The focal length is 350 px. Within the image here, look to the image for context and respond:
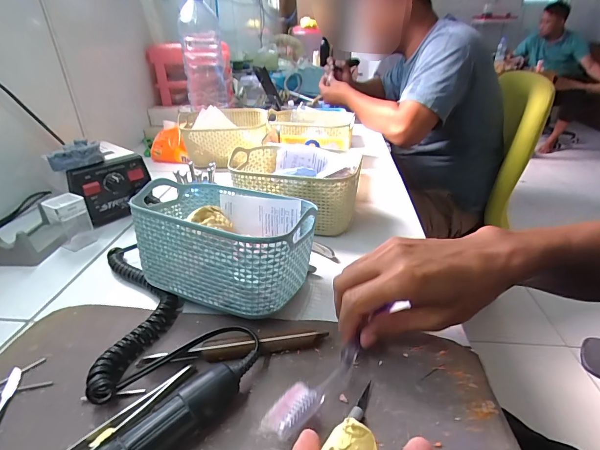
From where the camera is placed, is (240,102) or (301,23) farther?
(301,23)

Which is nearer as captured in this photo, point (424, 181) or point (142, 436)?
point (142, 436)

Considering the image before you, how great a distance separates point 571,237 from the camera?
0.319m

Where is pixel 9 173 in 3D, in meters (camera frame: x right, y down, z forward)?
(-0.452, -0.080, 0.542)

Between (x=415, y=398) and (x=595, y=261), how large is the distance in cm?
20.7

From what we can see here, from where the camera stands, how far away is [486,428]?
0.229 m

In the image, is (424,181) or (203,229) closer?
(203,229)

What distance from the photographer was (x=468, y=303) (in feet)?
0.860

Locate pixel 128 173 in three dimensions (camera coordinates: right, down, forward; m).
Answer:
(-0.236, -0.071, 0.480)

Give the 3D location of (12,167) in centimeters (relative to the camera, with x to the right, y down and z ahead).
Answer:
(-44.6, -9.0, 54.1)

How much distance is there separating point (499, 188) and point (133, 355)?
1048 mm

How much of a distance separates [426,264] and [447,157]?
849mm

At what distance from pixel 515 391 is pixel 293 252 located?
125.6 centimetres

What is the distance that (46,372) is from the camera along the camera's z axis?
27.2 centimetres

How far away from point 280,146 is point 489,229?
310 millimetres

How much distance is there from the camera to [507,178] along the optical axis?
994 mm

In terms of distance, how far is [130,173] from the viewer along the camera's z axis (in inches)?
18.98

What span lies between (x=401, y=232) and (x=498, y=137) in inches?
29.80

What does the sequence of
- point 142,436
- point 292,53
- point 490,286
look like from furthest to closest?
1. point 292,53
2. point 490,286
3. point 142,436

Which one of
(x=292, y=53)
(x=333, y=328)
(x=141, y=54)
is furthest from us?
(x=292, y=53)

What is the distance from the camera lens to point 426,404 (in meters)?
0.246

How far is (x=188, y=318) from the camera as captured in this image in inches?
12.71

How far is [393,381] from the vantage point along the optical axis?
26.2 centimetres
